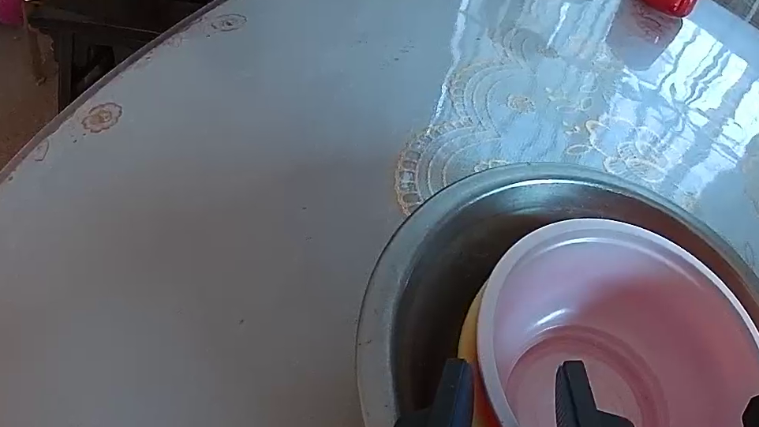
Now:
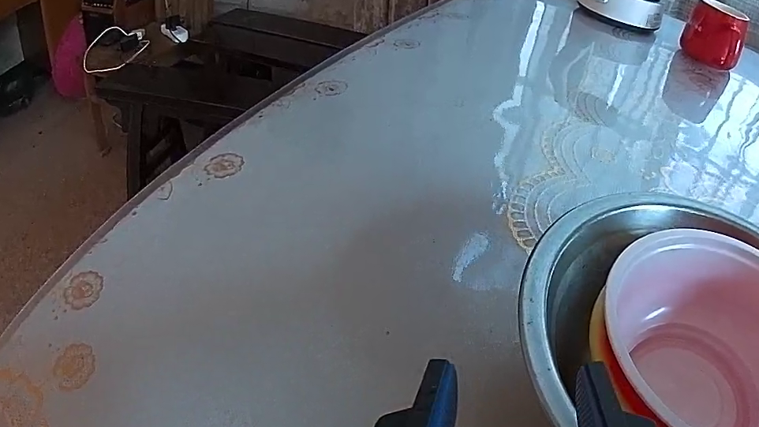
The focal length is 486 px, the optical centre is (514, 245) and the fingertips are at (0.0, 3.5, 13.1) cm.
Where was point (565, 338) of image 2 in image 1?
[427, 336]
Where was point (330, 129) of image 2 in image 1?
[224, 71]
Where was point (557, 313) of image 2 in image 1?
[418, 308]
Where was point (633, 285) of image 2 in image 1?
[526, 282]
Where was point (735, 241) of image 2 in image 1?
[654, 235]
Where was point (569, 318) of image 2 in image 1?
[436, 313]
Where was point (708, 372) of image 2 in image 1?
[612, 381]
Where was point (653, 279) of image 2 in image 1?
[552, 276]
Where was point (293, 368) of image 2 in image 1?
[146, 363]
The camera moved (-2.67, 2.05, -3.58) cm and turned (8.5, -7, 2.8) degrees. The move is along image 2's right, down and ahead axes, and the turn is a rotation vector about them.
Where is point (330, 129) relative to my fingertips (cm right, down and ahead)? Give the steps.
Same point in image 1: (224, 71)
Lens distortion: too large to triangulate
Depth ~ 30.9 cm
Right of the camera ~ -12.6 cm
Down from the camera ~ -8.0 cm
Offset = (right, down, depth) - fingertips = (-12.6, -8.0, 30.9) - (0.0, 3.5, 13.1) = (-12.6, -11.5, 17.8) cm
Is that point where the fingertips would close? no
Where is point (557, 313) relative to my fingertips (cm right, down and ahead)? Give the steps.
Same point in image 1: (418, 308)
Lens distortion: small
Without the rotation = (418, 308) rotated by (-8.5, 7, -2.8) degrees = (482, 385)
Disparity in x = 482 - 557 = -75 px
Pixels from centre = 482 - 514 = -32 px
Depth = (focal length * move right - pixels from centre * move ahead) / disparity = (486 * (-2.67) - (-32) * (-3.58)) / (-75) = (-1297.62 - 114.56) / (-75) = -1412.18 / (-75) = 18.8 cm
Right of the camera = (x - centre x) * depth / focal length = (557 - 514) * 18.8 / 486 = 1.7 cm
Down from the camera = (y - centre y) * depth / focal length = (313 - 245) * 18.8 / 486 = 2.6 cm
Offset = (right, down, depth) - fingertips = (1.7, 2.6, 18.8) - (0.0, 3.5, 13.1) = (1.7, -0.9, 5.7) cm
Is that point where the fingertips would close? no
